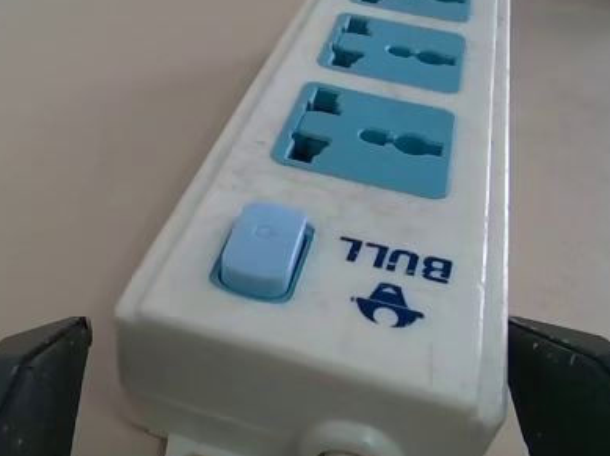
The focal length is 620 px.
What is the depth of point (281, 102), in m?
0.13
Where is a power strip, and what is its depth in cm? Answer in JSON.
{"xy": [314, 307], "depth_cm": 8.9}
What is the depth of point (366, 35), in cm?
14.7
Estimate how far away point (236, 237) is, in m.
0.09
